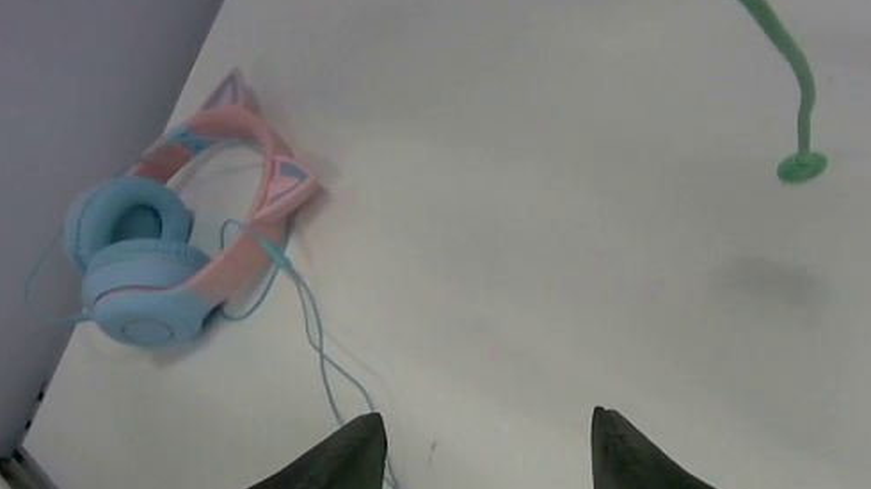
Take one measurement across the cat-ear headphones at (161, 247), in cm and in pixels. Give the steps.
Actual span: about 17.3 cm
Endpoints: (86, 310), (284, 146)
Apparent span = sqrt((284 - 86)^2 + (310 - 146)^2) = 257 px
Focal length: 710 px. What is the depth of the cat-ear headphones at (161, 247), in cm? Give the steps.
Distance from the camera = focal length * actual span / apparent span = 710 * 17.3 / 257 = 47.8 cm
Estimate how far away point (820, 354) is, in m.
0.285
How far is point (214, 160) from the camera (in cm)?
56.7
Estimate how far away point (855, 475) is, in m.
0.267
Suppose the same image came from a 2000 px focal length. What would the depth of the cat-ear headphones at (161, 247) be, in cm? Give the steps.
Distance from the camera = focal length * actual span / apparent span = 2000 * 17.3 / 257 = 134.6 cm
